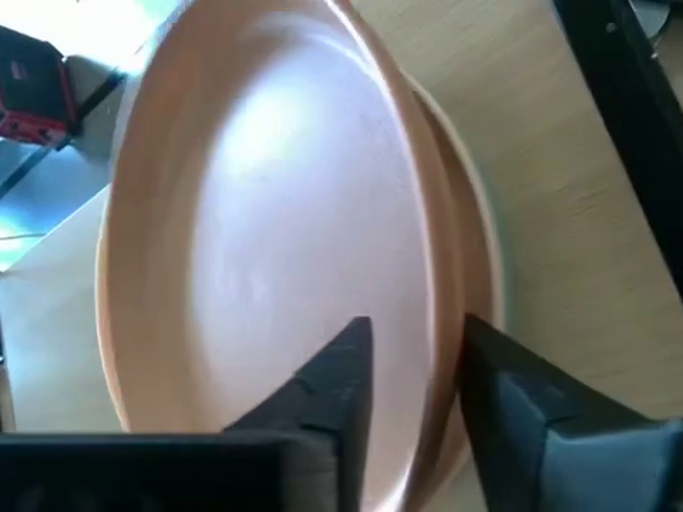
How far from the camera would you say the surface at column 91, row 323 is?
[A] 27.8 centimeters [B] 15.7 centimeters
[A] 27.8 centimeters

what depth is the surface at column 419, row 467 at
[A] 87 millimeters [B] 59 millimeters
[A] 87 millimeters

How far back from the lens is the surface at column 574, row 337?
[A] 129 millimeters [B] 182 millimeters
[A] 129 millimeters

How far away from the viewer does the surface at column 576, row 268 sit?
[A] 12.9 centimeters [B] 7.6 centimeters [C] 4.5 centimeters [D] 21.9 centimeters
[A] 12.9 centimeters

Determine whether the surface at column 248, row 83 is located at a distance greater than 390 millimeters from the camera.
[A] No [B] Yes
[A] No

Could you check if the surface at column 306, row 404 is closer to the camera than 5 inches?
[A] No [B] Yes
[B] Yes

